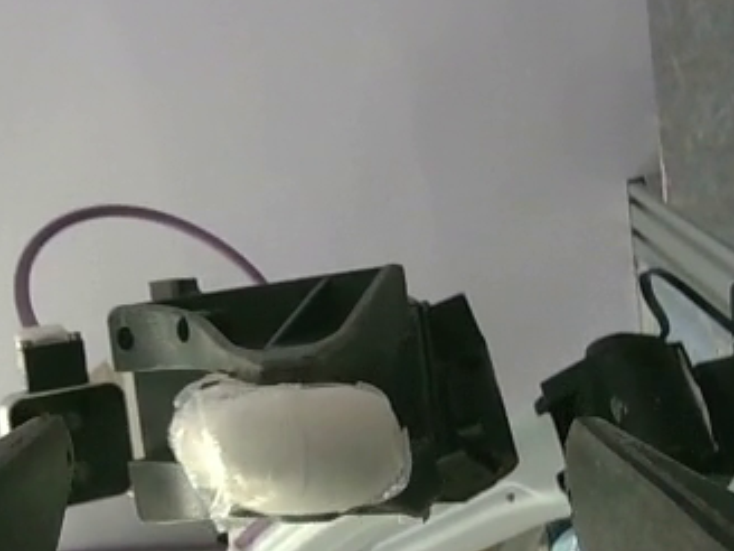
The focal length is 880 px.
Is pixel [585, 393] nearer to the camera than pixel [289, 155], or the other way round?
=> Comparing how far pixel [289, 155] and pixel [585, 393] are from the camera, the nearer is pixel [585, 393].
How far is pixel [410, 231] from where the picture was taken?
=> As far as I can tell, pixel [410, 231] is 779 millimeters from the camera.
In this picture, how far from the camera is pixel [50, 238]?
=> Pixel [50, 238] is at a depth of 738 millimeters.
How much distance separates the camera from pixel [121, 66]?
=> The camera sees pixel [121, 66] at a depth of 706 millimeters.
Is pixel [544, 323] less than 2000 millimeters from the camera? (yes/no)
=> Yes
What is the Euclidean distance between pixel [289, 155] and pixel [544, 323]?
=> Pixel [544, 323] lies at a distance from pixel [289, 155] of about 285 millimeters.
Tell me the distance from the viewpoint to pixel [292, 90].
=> The depth at pixel [292, 90] is 727 millimeters.
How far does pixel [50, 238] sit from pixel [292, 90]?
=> Going straight from pixel [292, 90] to pixel [50, 238] covers 241 millimeters.
